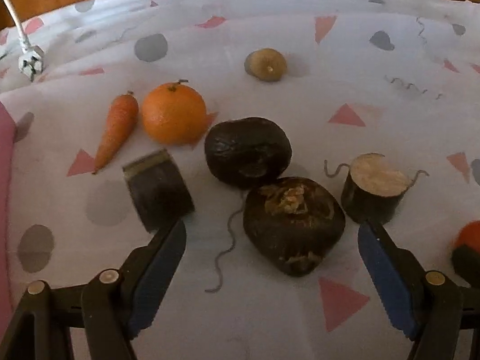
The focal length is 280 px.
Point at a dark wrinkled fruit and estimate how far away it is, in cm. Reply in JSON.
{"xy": [292, 230], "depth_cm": 11.1}
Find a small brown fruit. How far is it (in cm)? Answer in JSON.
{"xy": [266, 64], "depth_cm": 20.5}
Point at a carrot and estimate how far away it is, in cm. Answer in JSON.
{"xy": [117, 125], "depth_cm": 15.7}
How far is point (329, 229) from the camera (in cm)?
11.5
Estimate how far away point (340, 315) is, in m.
0.10
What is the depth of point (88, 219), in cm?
12.3
